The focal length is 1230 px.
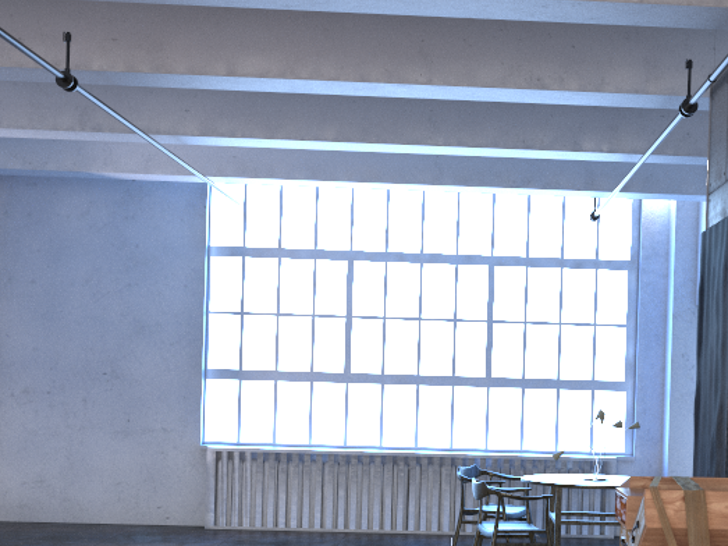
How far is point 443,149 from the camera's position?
9987 millimetres

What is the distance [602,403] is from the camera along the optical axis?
1318 cm

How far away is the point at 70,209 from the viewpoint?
13.7 meters

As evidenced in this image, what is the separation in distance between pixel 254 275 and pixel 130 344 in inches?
58.8

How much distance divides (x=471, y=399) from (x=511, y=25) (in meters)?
6.17

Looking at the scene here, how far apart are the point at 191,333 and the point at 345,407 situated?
181 centimetres

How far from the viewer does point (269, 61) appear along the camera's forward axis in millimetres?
7969

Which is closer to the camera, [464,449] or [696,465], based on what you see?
[696,465]

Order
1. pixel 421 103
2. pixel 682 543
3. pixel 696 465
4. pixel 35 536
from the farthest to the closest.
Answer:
pixel 35 536 → pixel 421 103 → pixel 696 465 → pixel 682 543

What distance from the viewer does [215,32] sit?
8.01m

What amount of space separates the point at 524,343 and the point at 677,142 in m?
4.09

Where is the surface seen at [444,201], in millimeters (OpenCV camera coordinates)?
(878, -774, 13511)

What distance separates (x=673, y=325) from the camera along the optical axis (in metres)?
12.7

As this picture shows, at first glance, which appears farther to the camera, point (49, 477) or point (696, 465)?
point (49, 477)

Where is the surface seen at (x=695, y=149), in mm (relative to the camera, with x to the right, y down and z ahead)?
(2619, -988, 9681)

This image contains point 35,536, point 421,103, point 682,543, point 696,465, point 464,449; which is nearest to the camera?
point 682,543

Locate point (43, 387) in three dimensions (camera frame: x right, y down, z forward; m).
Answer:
(-3.36, 1.24, 13.57)

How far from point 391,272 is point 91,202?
324cm

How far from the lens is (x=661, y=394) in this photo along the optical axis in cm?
1302

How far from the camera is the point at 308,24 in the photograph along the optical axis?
314 inches

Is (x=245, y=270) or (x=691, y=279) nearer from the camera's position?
(x=691, y=279)

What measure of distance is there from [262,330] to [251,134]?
3.96 metres

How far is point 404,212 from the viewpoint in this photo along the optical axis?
13539 millimetres
